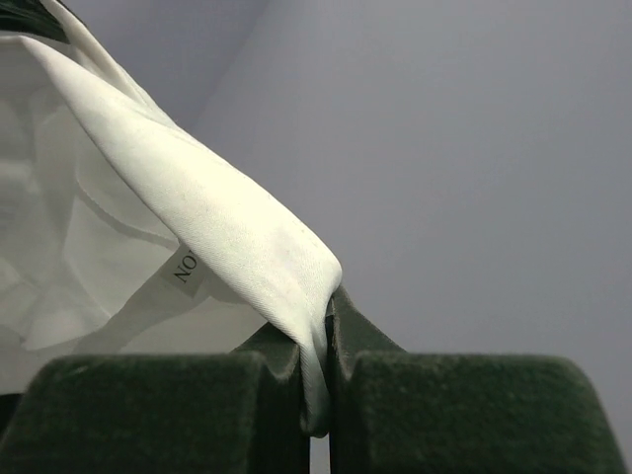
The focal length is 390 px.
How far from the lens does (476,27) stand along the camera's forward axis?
51.8 cm

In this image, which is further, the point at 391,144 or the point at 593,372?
the point at 391,144

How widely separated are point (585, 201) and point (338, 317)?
17.72 inches

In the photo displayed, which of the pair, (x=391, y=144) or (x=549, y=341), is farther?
(x=391, y=144)

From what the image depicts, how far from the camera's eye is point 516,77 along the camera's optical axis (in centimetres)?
48.4

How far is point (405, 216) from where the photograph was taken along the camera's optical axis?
547 mm

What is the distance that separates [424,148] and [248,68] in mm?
400

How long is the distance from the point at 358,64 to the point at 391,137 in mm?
141

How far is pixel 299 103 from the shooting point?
664mm

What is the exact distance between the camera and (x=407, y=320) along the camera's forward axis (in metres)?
0.531

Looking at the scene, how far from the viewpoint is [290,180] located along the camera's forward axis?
0.658 meters

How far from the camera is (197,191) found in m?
0.104

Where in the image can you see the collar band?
(197, 207)

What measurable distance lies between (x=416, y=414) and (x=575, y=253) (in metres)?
0.491

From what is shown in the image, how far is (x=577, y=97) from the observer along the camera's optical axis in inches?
17.54

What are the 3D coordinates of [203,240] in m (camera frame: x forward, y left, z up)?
(0.097, 0.030, 0.000)

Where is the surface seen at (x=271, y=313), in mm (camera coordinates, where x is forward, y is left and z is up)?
(92, 12, -17)

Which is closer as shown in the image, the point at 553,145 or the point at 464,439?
the point at 464,439
